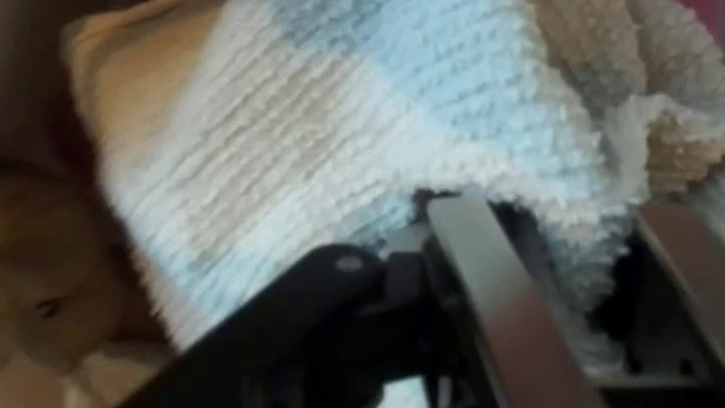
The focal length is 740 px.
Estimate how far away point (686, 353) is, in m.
0.11
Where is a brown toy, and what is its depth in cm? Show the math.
Location: (42, 239)
Edges: (8, 161), (85, 355)
Apparent size = sqrt((85 - 8)^2 + (355 - 161)^2) = 209 px
True size: about 6.7 cm
Depth = focal length * true size / apparent size = 740 * 6.7 / 209 = 23.7 cm
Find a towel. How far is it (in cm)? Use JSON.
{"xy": [414, 44], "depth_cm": 13.8}
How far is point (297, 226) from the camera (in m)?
0.15
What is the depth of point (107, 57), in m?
0.18
